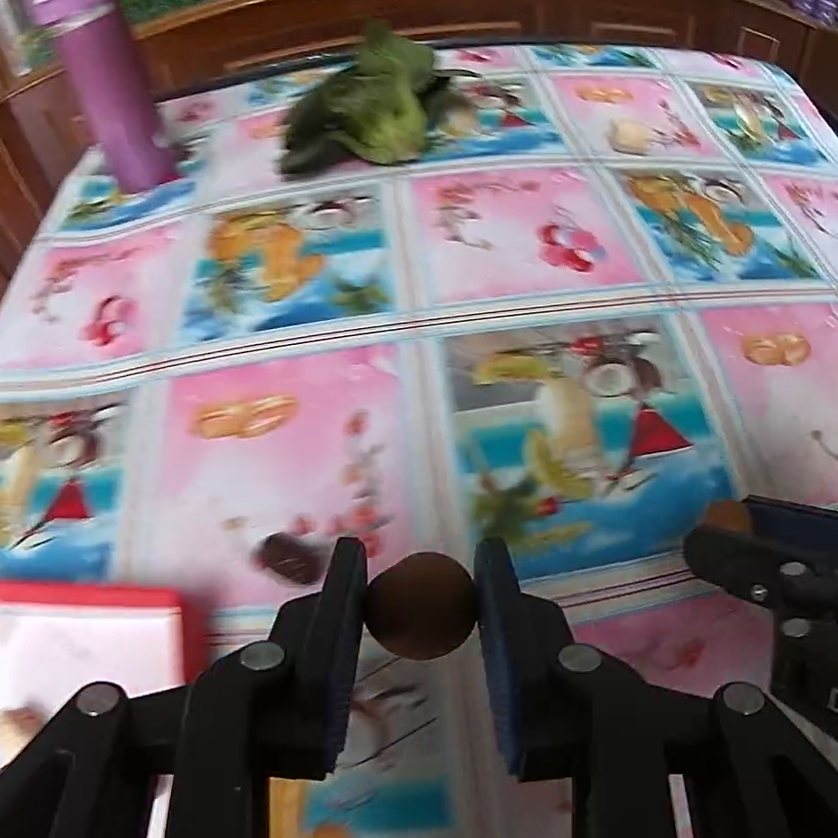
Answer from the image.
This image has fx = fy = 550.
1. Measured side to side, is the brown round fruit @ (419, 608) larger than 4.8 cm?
No
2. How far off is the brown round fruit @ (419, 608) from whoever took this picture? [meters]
~0.11 m
